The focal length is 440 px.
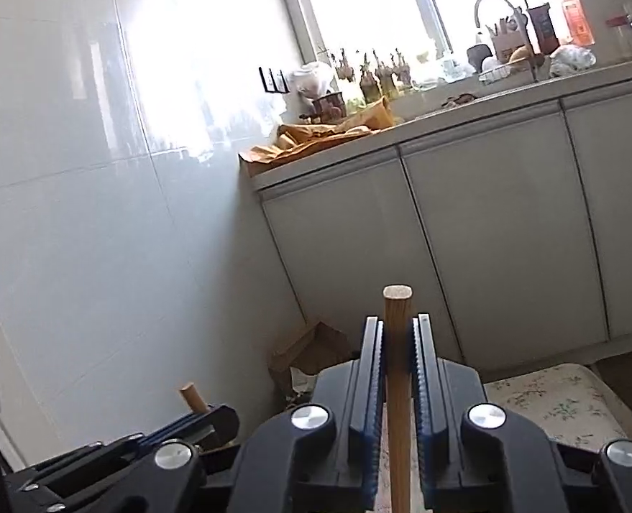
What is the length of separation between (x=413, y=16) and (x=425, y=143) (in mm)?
830

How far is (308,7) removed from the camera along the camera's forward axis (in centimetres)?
161.9

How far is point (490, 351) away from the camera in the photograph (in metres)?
1.074

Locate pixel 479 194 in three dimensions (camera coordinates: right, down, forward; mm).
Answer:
(373, -142, 966)

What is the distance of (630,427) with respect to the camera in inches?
24.31

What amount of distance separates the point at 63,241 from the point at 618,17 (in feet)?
5.403

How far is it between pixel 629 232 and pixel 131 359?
1084 millimetres

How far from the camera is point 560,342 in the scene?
3.290ft

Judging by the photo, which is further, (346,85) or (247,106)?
(346,85)

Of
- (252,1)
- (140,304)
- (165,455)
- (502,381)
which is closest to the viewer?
(165,455)

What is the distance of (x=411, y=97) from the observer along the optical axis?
4.848 ft

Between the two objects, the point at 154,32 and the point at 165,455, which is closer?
the point at 165,455

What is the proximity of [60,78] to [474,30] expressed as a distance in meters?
1.391

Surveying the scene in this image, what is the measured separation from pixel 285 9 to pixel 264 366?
4.538 ft

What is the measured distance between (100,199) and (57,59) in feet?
0.850

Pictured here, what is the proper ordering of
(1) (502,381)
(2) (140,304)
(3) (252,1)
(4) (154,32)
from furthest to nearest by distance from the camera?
(3) (252,1), (4) (154,32), (2) (140,304), (1) (502,381)

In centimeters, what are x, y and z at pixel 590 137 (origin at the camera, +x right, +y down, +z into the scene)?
(61.0, -26.5, 83.2)

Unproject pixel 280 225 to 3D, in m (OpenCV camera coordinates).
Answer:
(-0.096, -0.080, 1.173)

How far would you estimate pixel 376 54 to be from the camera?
1521 millimetres

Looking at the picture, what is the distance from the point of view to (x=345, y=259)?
1135mm

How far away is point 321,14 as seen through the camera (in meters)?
1.617

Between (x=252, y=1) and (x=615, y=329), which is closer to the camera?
(x=615, y=329)

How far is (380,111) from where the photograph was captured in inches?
48.30
